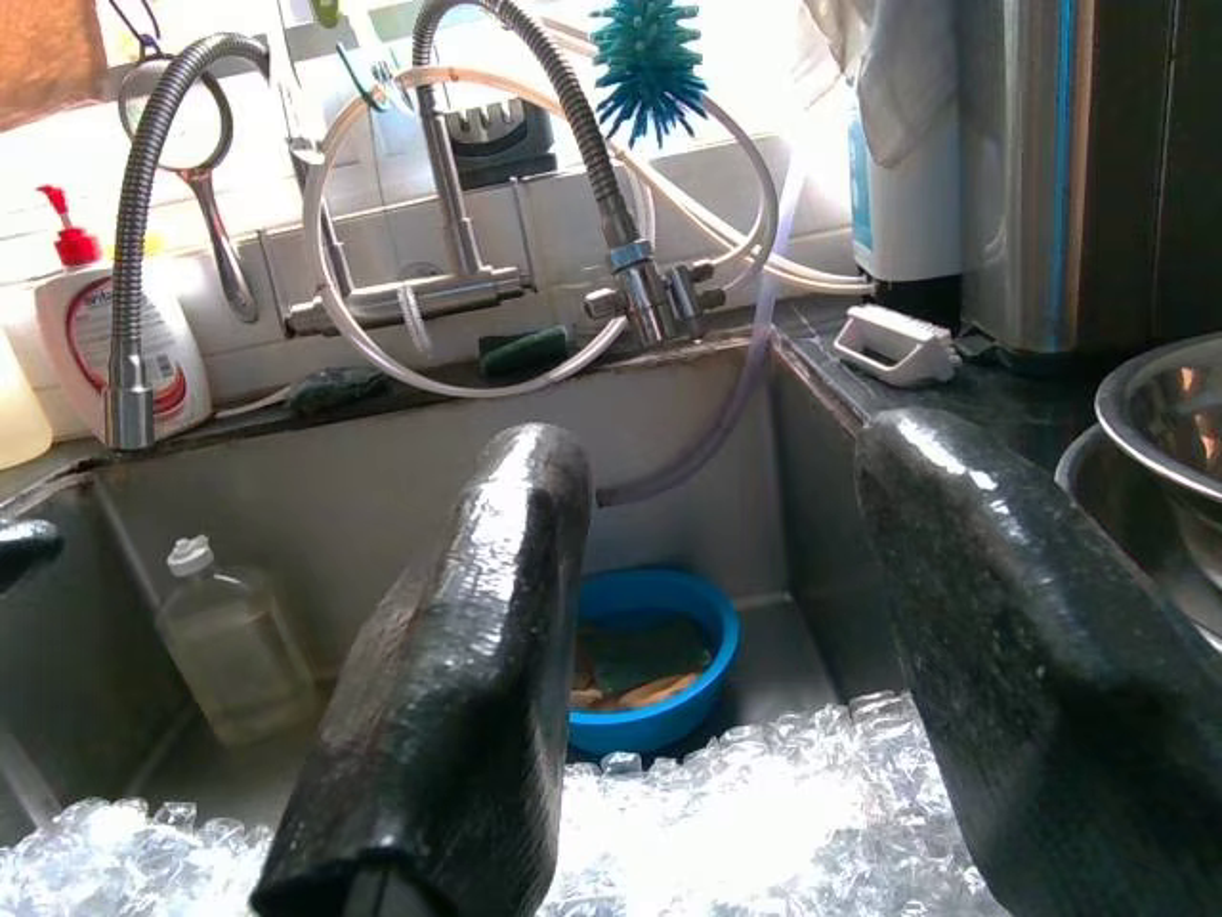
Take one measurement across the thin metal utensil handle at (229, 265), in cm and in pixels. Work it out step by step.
Actual size ≈ 11.4 cm
Endpoints: (194, 171), (250, 321)
Size in the image = √((250 - 194)² + (321 - 171)²) = 160 px
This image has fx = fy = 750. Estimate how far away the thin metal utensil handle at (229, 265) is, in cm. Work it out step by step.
Depth = focal length · actual size / size in the image = 750 · 11.4 / 160 = 53.4 cm
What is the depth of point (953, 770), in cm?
7.4
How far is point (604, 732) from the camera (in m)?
0.45
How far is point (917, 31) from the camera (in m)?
0.37
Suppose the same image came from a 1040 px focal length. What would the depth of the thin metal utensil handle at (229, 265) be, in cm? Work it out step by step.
Depth = focal length · actual size / size in the image = 1040 · 11.4 / 160 = 74.1 cm
